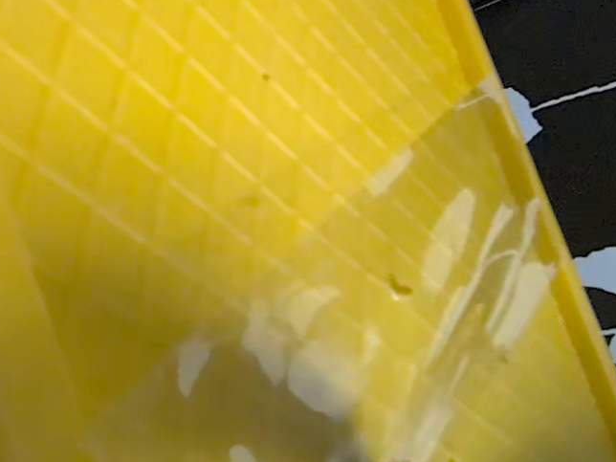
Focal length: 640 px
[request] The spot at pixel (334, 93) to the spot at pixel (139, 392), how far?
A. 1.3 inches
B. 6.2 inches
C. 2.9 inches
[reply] C
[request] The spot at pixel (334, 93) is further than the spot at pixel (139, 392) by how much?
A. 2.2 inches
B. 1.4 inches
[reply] A
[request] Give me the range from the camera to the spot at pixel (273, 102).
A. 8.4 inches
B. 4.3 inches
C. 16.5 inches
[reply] B
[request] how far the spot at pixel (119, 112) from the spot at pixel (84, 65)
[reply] 0.3 inches
